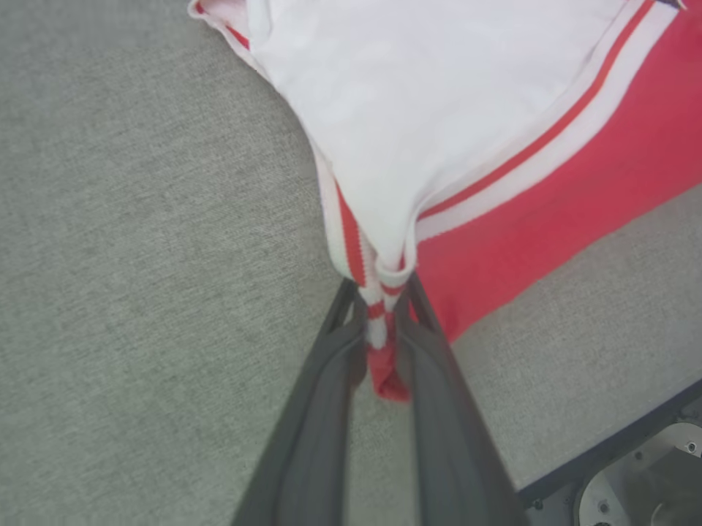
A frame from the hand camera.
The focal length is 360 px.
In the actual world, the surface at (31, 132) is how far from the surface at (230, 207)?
~3.6 inches
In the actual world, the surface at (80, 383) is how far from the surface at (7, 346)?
~1.3 inches
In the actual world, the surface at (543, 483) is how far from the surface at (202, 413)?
~5.9 inches
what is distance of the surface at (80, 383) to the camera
~5.8 inches
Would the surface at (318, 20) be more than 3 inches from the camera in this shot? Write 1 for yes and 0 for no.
1
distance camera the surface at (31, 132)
~6.2 inches
